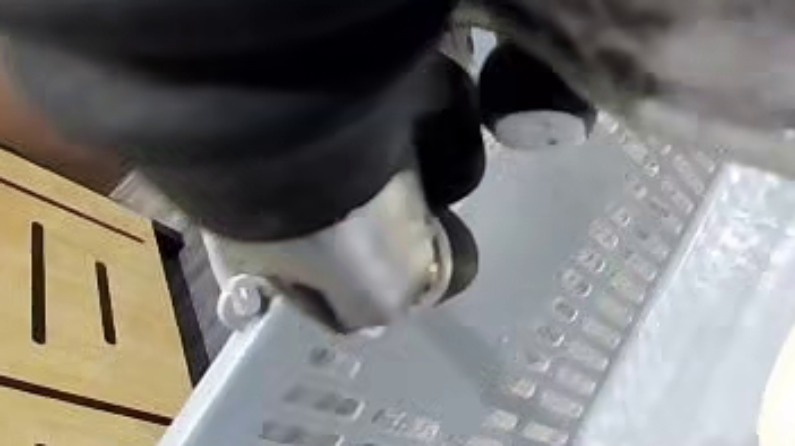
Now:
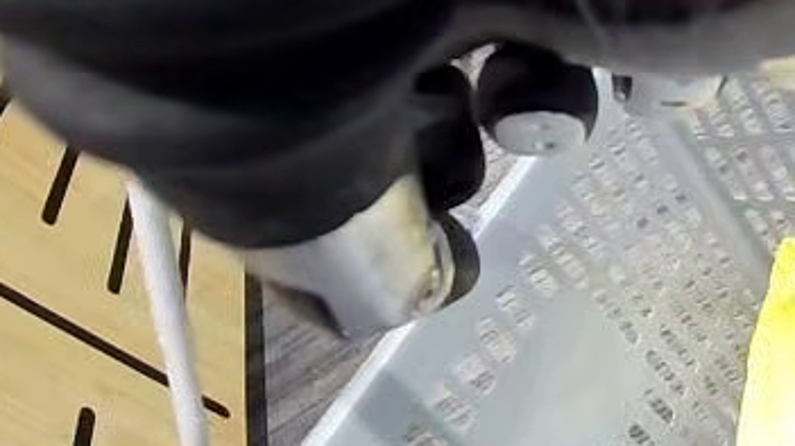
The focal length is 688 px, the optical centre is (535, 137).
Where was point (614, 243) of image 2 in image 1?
hidden
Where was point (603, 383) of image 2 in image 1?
hidden
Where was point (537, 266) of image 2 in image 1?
hidden
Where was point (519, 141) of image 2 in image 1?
on the gripper
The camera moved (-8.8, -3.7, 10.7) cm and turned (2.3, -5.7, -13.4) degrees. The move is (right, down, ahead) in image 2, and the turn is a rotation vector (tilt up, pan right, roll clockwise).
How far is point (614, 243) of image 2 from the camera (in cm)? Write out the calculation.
In image 1: hidden, so can't triangulate
Depth by eye ≈ 24.8 cm
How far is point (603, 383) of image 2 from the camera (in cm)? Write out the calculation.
In image 1: hidden, so can't triangulate
Depth by eye ≈ 25.2 cm
